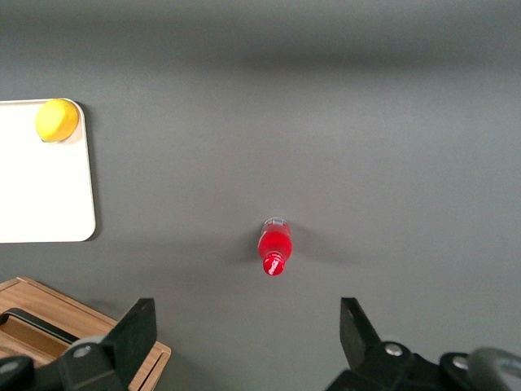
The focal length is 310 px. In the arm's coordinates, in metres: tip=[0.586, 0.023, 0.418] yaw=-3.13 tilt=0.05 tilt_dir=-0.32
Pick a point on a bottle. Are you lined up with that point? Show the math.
Bottle: at (275, 246)
Where the gripper would land: (270, 198)
Error right in the picture ≈ 0.009 m
Error up in the picture ≈ -0.055 m
Picture right, in the arm's axes = (cos(yaw), sin(yaw)) = (cos(-3.13), sin(-3.13)) = (-1.000, -0.012)
Picture up, in the arm's axes = (-sin(yaw), cos(yaw)) = (0.012, -1.000)
Move = error right × picture right + error up × picture up = 0.009 × (-1.000, -0.012) + (-0.055) × (0.012, -1.000) = (-0.010, 0.055) m
Target = tip + move = (0.586, 0.023) + (-0.010, 0.055) = (0.576, 0.078) m
Length of the move = √((-0.010)² + 0.055²) = 0.056 m
Lined up (within 0.02 m)? 0.056 ≥ 0.02, so no
